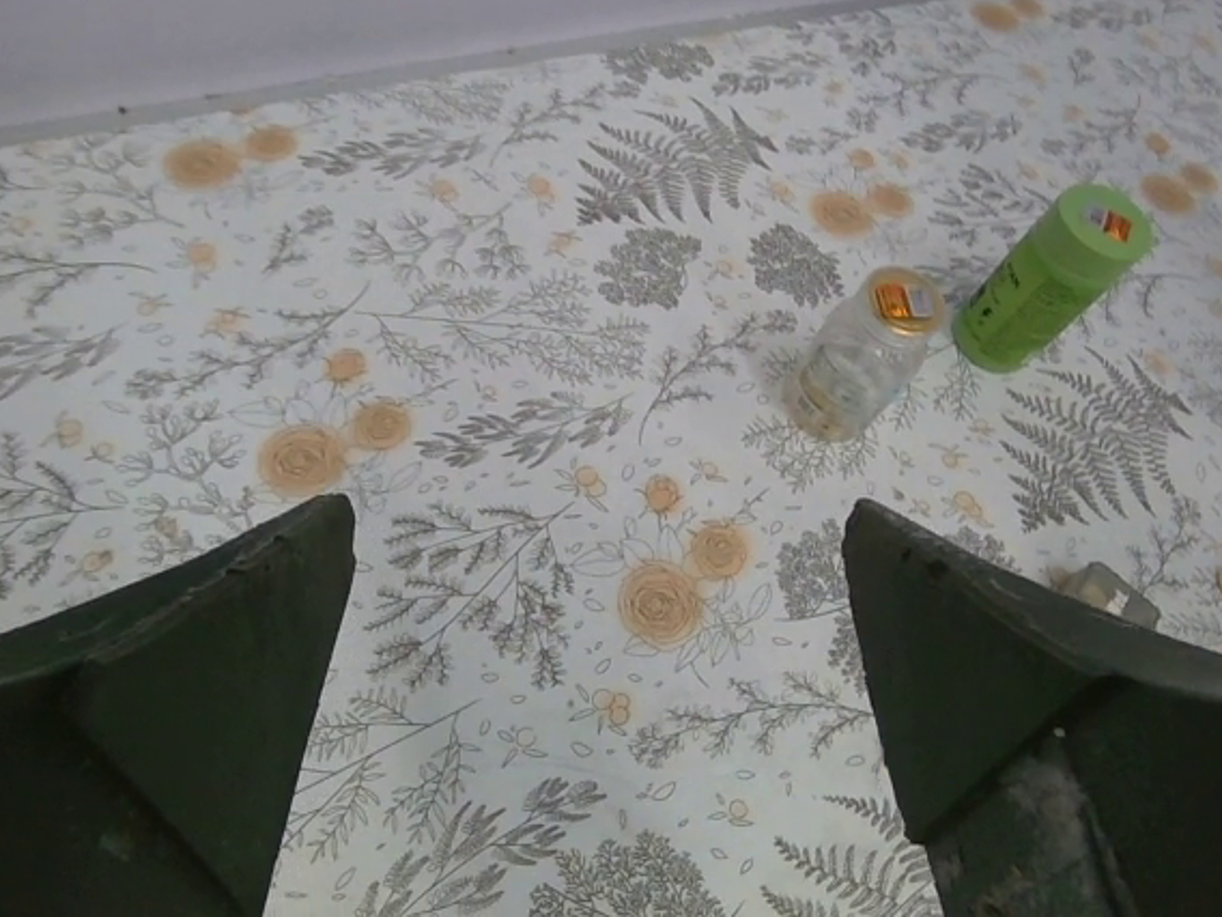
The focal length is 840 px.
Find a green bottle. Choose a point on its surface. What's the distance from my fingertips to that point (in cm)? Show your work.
Where the fingertips would meet: pixel (592, 517), depth ~ 14.9 cm
Green bottle: pixel (1096, 233), depth ~ 40.7 cm
Ahead = object depth - fingertip depth = 40.7 - 14.9 = 25.8 cm
Right of the fingertips ~ 24.3 cm
Down from the fingertips ~ -10.5 cm
Straight-line distance = sqrt(ahead**2 + right**2 + down**2) = sqrt(25.8**2 + 24.3**2 + (-10.5)**2) = 37.0 cm
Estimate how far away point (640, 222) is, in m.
0.508
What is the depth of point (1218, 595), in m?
0.440
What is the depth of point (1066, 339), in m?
0.514
